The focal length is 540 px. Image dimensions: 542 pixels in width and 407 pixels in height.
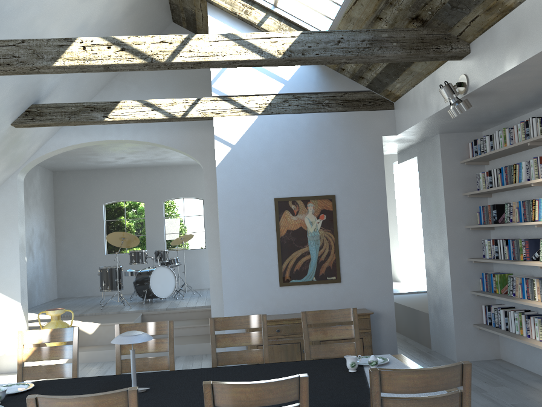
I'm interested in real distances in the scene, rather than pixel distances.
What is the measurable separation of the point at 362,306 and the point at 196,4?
4238 mm

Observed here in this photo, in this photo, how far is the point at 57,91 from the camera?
255 inches

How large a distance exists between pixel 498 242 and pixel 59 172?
988cm

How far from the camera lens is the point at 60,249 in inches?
484

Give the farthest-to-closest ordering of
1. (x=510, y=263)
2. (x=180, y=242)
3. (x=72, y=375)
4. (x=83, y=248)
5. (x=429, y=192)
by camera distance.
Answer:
(x=83, y=248)
(x=180, y=242)
(x=429, y=192)
(x=510, y=263)
(x=72, y=375)

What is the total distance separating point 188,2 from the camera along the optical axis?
6750 mm

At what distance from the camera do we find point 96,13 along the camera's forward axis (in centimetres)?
577

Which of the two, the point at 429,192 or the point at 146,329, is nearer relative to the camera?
the point at 146,329

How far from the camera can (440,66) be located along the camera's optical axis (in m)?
5.26

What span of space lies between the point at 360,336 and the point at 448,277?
1.42m

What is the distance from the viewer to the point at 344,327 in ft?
14.4

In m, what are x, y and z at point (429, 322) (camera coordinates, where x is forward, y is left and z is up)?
(7.25, -2.13, -1.59)

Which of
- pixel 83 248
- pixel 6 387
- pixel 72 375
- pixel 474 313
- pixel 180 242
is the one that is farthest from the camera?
pixel 83 248

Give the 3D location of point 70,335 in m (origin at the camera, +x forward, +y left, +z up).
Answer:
(4.16, 1.58, -1.04)

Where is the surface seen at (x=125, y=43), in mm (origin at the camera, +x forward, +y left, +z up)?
(4362, 1190, 1308)

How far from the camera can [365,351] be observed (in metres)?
6.03

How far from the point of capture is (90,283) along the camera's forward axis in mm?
12294

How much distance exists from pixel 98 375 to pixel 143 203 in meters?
6.35

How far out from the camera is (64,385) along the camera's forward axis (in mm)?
3413

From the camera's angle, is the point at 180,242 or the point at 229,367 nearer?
the point at 229,367

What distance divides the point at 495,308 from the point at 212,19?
4.75m

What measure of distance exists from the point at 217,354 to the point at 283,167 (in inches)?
110

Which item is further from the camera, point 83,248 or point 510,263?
point 83,248
